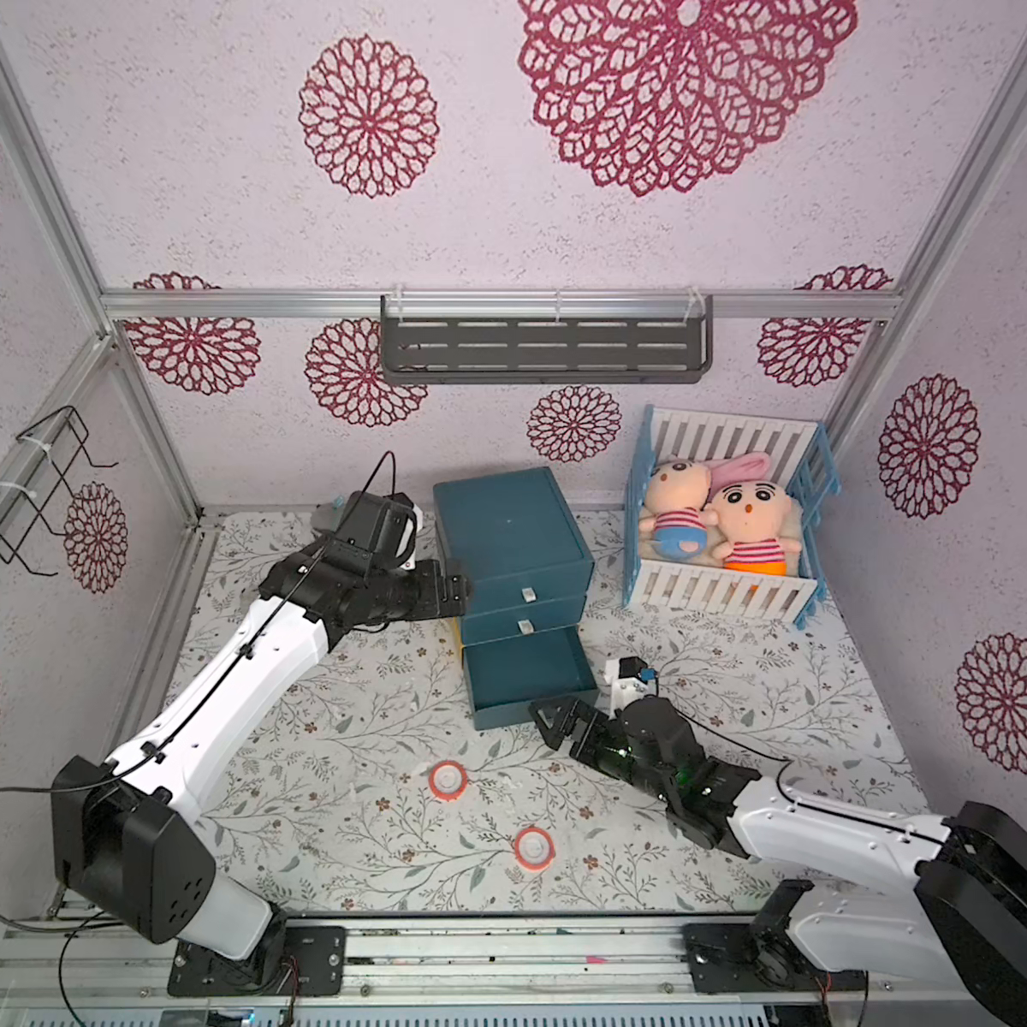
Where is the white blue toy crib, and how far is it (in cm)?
(724, 513), 104.3 cm
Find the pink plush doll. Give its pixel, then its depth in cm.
(678, 493), 107.4 cm
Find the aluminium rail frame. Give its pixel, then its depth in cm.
(566, 973), 74.9 cm
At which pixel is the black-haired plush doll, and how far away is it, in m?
(748, 510), 1.025 m
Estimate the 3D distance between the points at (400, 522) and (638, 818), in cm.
54.5
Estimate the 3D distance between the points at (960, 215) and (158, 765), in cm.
113.0
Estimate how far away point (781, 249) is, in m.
0.912
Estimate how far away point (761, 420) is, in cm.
110.2
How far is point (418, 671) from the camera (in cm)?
102.0
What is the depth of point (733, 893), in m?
0.809
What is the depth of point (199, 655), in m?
1.038
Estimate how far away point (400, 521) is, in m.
0.627
